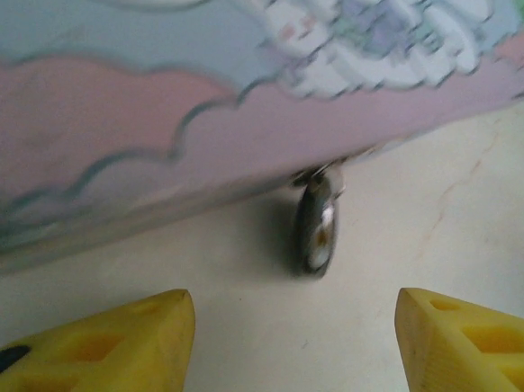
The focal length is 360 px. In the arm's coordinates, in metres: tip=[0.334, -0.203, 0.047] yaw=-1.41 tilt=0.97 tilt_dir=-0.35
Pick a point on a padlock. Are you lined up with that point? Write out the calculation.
Padlock: pixel (317, 227)
Where the gripper would land if it went straight down: (239, 307)
Error right in the picture ≈ 0.009 m
Error up in the picture ≈ 0.023 m
Picture right, in the arm's axes = (cos(yaw), sin(yaw)) = (cos(-1.41), sin(-1.41)) = (0.160, -0.987)
Picture up, in the arm's axes = (-sin(yaw), cos(yaw)) = (0.987, 0.160)
Move = error right * picture right + error up * picture up = 0.009 * (0.160, -0.987) + 0.023 * (0.987, 0.160) = (0.024, -0.005) m
New position = tip + move = (0.334, -0.203) + (0.024, -0.005) = (0.358, -0.208) m
Distance to move = sqrt(0.024^2 + (-0.005)^2) = 0.025 m
Lined up (within 0.02 m)? 0.025 >= 0.02, so no
